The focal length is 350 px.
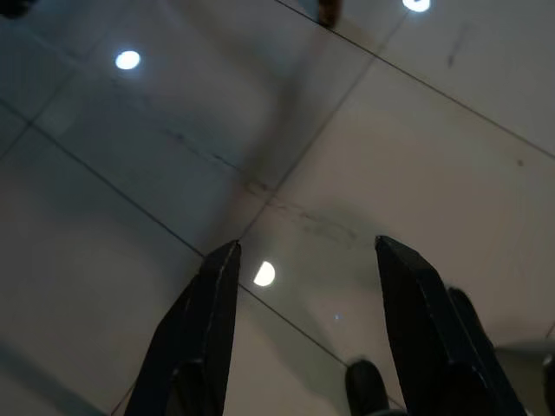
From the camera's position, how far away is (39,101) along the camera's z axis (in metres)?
0.877

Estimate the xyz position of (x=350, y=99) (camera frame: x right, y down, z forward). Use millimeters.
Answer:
(156, -246, 809)

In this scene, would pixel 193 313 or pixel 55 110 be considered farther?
pixel 55 110

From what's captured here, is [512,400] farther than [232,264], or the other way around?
[232,264]

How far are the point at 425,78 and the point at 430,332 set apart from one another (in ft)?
2.831

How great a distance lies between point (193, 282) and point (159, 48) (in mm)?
955

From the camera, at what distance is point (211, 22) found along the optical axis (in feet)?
2.975

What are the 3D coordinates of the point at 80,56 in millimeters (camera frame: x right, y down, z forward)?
(-519, -384, 900)

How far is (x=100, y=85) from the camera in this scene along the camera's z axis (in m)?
0.877

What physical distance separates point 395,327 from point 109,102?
37.07 inches

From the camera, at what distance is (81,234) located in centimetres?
83.0

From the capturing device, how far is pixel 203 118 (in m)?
0.842

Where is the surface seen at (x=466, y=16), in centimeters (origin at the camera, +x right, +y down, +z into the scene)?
(45.6, -47.0, 87.4)

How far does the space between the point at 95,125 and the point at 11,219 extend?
0.988 ft

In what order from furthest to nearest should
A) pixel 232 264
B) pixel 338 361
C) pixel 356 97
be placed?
pixel 356 97 > pixel 338 361 > pixel 232 264

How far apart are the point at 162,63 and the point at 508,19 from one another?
86.3 centimetres

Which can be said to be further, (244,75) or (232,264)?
(244,75)

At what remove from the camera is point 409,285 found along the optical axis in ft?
0.275

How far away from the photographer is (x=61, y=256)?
2.728 ft

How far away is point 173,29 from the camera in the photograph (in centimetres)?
90.6

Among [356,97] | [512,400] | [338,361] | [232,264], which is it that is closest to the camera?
[512,400]

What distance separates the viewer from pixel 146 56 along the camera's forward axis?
88.8 cm

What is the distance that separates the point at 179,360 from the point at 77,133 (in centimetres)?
94.8
